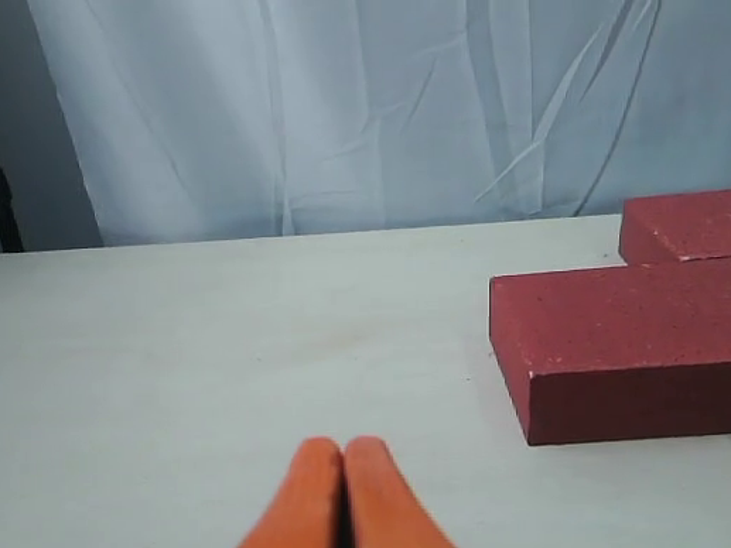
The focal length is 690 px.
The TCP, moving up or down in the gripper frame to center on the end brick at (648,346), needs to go 8.5 cm down.
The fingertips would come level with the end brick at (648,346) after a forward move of 25.6 cm.
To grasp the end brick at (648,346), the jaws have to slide right.
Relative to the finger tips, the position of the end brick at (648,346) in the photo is higher.
